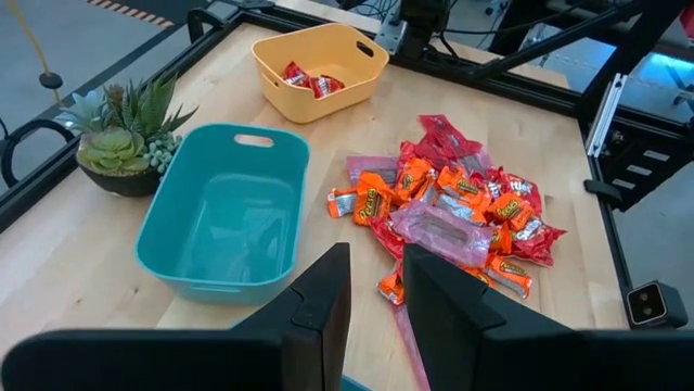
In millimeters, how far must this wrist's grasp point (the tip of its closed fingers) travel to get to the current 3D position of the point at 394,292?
293

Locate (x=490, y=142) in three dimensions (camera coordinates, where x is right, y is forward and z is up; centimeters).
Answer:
(24.5, 61.1, 9.7)

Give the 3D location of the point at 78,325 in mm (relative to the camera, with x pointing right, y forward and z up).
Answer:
(-262, 335, -122)

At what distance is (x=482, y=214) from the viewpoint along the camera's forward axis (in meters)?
0.462

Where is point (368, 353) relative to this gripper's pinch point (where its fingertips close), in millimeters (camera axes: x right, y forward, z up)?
(9, 251, -140)

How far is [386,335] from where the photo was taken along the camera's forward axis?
0.375 m

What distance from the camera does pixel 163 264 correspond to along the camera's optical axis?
349mm

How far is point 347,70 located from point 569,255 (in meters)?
0.483

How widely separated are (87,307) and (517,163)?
617mm

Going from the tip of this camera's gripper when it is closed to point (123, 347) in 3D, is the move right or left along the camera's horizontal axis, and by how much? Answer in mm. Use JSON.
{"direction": "left", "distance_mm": 32}

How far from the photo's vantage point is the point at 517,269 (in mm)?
429

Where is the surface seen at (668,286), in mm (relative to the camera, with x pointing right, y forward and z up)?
(372, 406, -102)

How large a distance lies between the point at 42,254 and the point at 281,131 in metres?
0.289

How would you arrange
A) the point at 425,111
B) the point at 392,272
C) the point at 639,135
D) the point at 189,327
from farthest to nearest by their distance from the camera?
the point at 639,135
the point at 425,111
the point at 392,272
the point at 189,327

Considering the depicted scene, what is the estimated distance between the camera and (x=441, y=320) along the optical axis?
3.05 inches

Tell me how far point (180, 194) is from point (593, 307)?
1.687ft

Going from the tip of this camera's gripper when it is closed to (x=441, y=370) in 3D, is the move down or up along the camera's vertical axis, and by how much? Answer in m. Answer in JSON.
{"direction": "down", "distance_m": 0.020}

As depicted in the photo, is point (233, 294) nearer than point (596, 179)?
Yes

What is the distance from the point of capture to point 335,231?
447 mm

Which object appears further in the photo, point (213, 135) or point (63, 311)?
point (213, 135)

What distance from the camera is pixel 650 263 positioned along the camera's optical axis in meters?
1.543

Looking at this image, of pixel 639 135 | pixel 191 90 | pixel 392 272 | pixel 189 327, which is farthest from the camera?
pixel 639 135

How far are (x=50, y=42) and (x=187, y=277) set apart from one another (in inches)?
98.65

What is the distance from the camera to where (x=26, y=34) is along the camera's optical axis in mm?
2036

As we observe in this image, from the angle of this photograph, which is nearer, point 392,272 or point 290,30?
point 392,272

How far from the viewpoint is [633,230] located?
1.658 meters

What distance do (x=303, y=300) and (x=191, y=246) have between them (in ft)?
1.228
